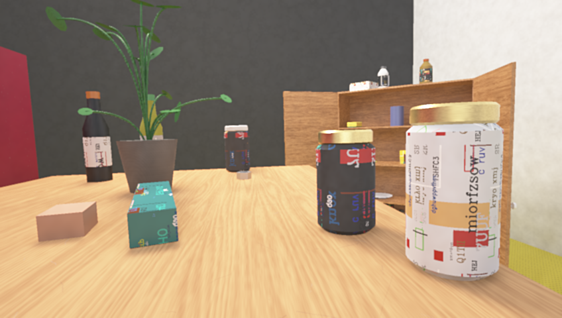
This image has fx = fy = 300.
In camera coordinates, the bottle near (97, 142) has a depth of 30.1 inches.
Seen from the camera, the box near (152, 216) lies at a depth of 12.3 inches.
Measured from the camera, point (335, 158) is 12.5 inches away.
